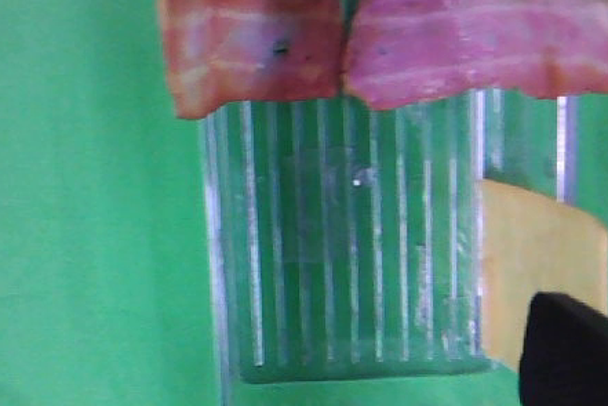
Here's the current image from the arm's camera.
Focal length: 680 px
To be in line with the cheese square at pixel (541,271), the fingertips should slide 11 cm to the right.
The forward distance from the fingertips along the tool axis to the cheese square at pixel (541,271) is 13 cm.
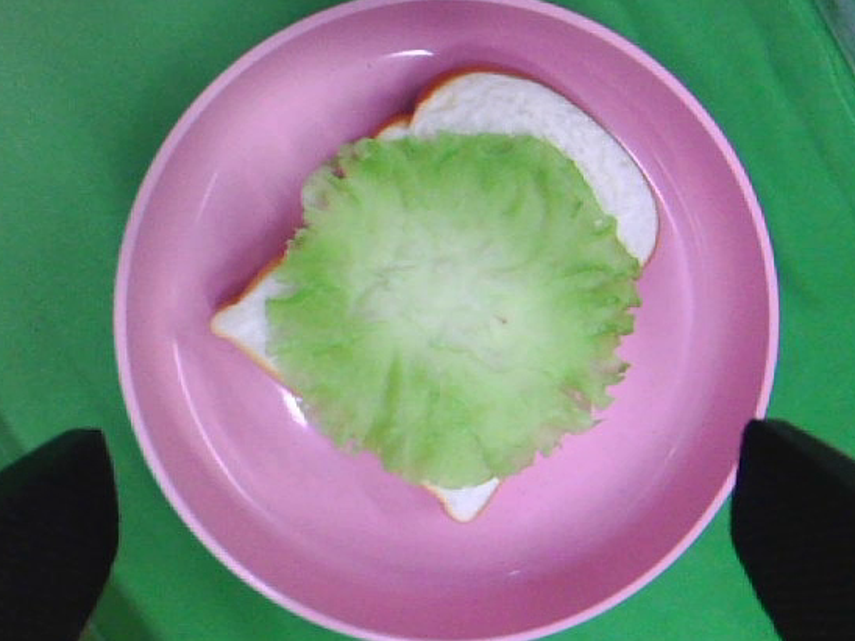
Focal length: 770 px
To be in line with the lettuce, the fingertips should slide 1 cm to the right.
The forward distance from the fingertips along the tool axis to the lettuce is 12 cm.
